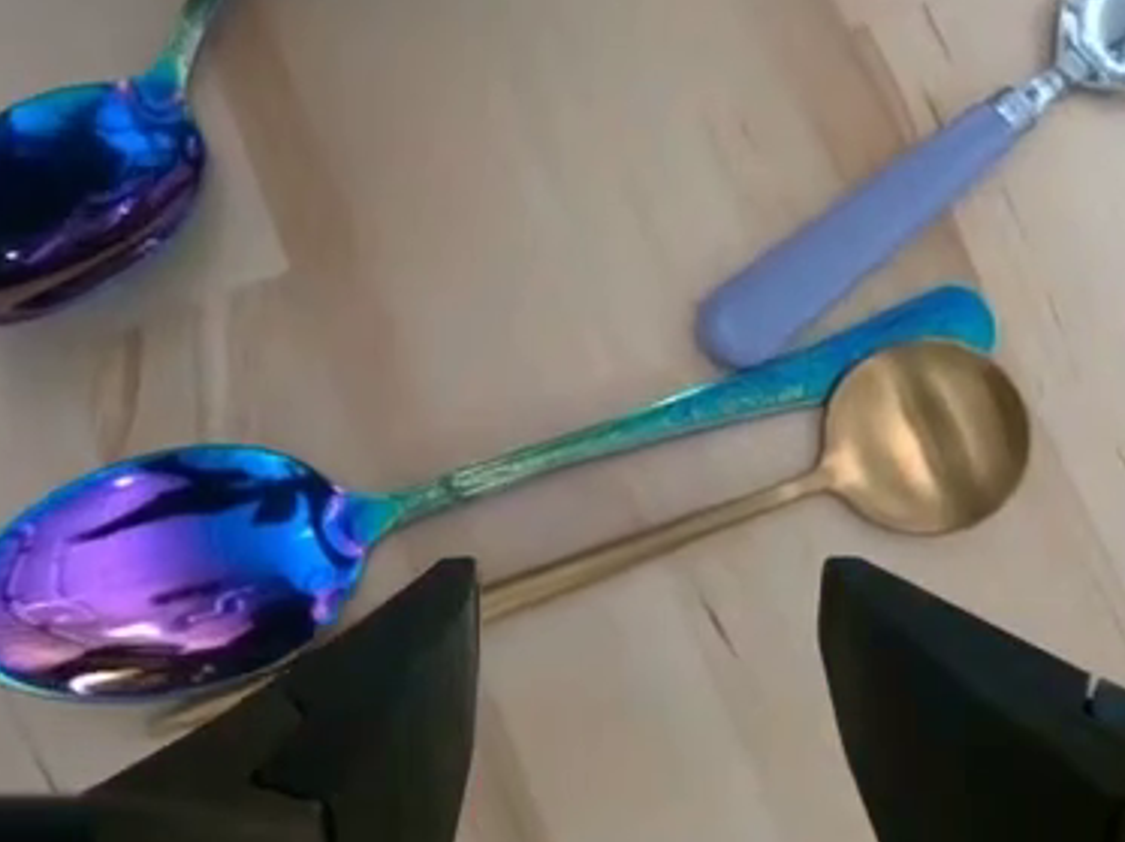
[request] what depth is the teal handle at column 945, row 315 at
[reply] Roughly 21.2 centimeters.
[request] what depth is the gold spoon at column 924, row 454 at
[reply] Roughly 19.3 centimeters.
[request] what depth is the pale lilac handle at column 809, row 270 at
[reply] Roughly 20.7 centimeters.
[request] Judging by the image, how wide do you think the pale lilac handle at column 809, row 270 is?
[reply] Somewhere near 1.6 centimeters.
